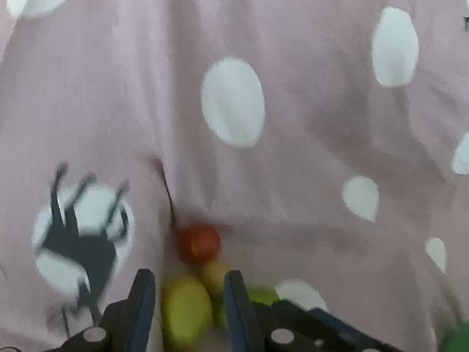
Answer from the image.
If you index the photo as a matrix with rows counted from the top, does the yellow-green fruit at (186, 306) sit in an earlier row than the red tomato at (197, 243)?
No
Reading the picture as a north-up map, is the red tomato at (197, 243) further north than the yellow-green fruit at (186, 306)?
Yes
